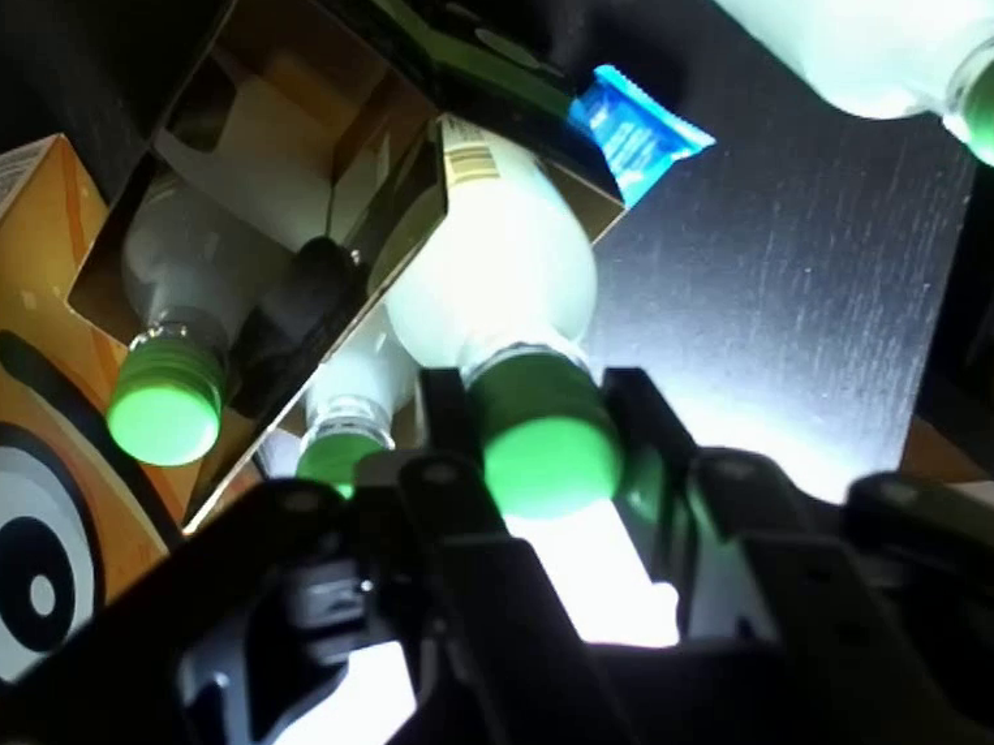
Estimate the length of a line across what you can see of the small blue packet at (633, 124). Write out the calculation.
True span ≈ 4.6 cm
Edges: (593, 71), (667, 169)
Span in the image = sqrt((667 - 593)^2 + (169 - 71)^2) = 123 px
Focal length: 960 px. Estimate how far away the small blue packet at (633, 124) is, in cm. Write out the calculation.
Depth = focal length * true span / span in the image = 960 * 4.6 / 123 = 35.9 cm
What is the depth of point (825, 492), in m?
0.455
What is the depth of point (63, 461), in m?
0.277
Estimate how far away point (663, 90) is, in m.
0.345
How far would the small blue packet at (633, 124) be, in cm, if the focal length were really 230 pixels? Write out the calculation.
Depth = focal length * true span / span in the image = 230 * 4.6 / 123 = 8.6 cm
